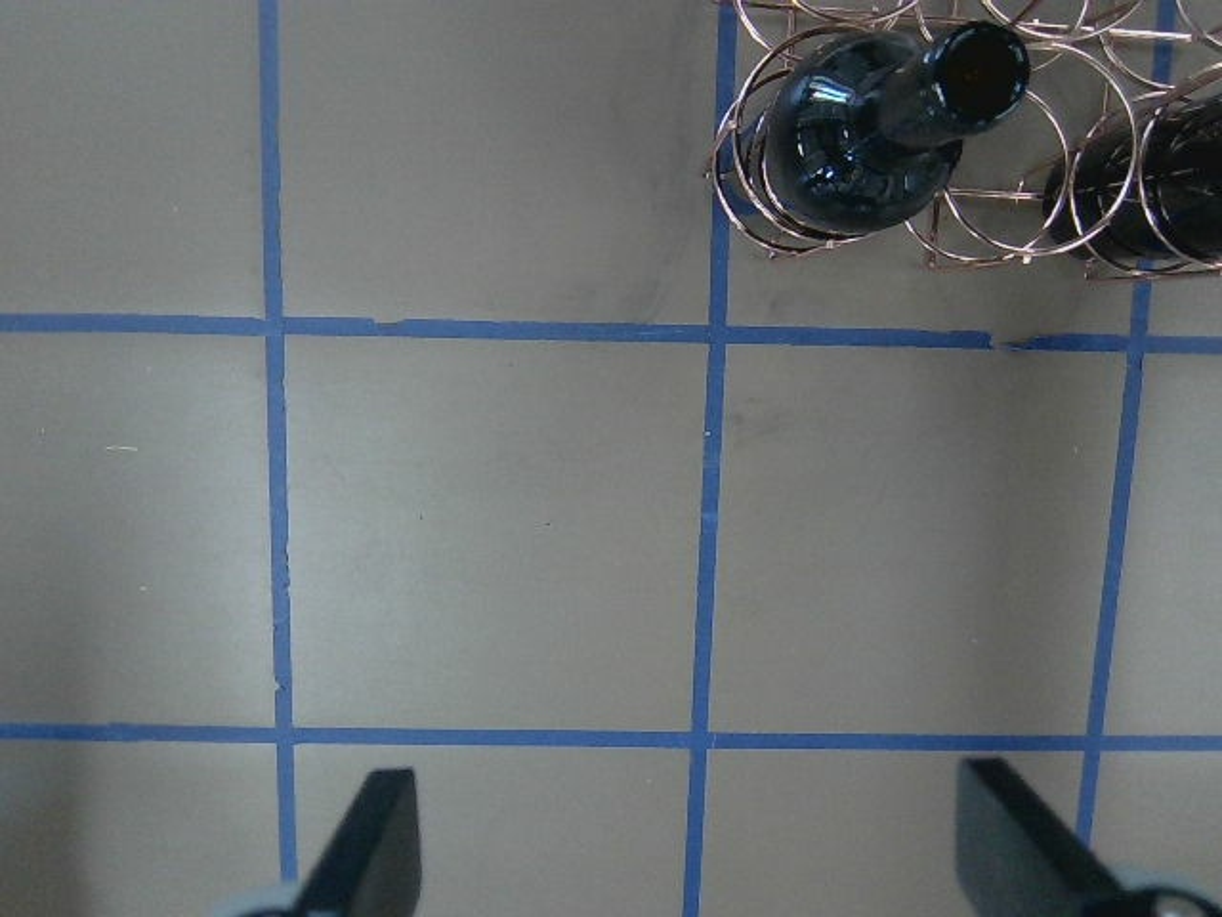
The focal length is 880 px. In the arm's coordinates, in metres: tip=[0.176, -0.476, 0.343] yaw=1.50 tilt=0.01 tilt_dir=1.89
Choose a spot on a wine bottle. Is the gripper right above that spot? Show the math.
Wine bottle: at (863, 128)
Spot straight below the gripper: (631, 507)
Offset right in the image: about 0.073 m
Offset up in the image: about 0.154 m
Image right, in the arm's axes = (cos(yaw), sin(yaw)) = (cos(1.50), sin(1.50)) = (0.071, 0.997)
Image up, in the arm's axes = (-sin(yaw), cos(yaw)) = (-0.997, 0.071)
Move = offset right * image right + offset up * image up = 0.073 * (0.071, 0.997) + 0.154 * (-0.997, 0.071) = (-0.148, 0.084) m
New position = tip + move = (0.176, -0.476) + (-0.148, 0.084) = (0.028, -0.392) m
Distance to move = sqrt((-0.148)^2 + 0.084^2) = 0.170 m
Lined up (within 0.02 m)? 0.170 >= 0.02, so no
